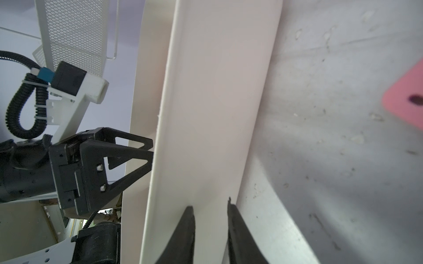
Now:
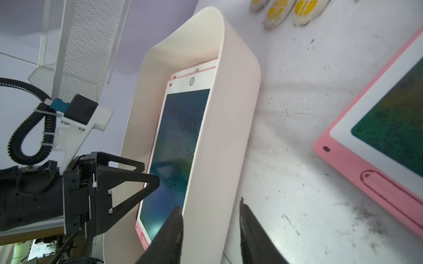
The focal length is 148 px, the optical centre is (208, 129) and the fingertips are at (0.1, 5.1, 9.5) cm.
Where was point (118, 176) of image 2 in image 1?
[107, 152]
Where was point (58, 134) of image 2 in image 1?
[52, 107]
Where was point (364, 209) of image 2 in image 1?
out of view
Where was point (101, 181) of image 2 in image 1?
[86, 157]
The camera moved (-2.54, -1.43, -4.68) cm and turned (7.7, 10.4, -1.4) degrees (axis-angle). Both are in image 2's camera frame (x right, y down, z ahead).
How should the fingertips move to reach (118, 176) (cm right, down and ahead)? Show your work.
Same point in image 1: (107, 152)
Lens distortion: small
Without the rotation = (107, 152) rotated by (-7.7, -10.4, 1.4) degrees = (56, 175)
Disparity in x = 56 - 118 = -62 px
Pixels from centre = 56 - 208 = -152 px
Depth = (focal length * move right - pixels from centre * move ahead) / disparity = (148 * (-2.54) - (-152) * (-4.68)) / (-62) = (-375.92 - 711.36) / (-62) = -1087.28 / (-62) = 17.5 cm
Right of the camera ~ -10.6 cm
Down from the camera ~ 5.3 cm
From the fingertips = (right, down, depth) - fingertips = (-10.6, 5.3, 17.5) - (0.1, 5.1, 9.5) = (-10.7, 0.2, 8.0) cm
Between the fingers? no
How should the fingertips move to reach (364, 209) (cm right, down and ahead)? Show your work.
Same point in image 1: out of view, so can't triangulate
Estimated depth ~ 9.8 cm
Right of the camera ~ 10.3 cm
Down from the camera ~ 5.0 cm
From the fingertips = (right, down, depth) - fingertips = (10.3, 5.0, 9.8) - (0.1, 5.1, 9.5) = (10.2, -0.1, 0.3) cm
Between the fingers? no
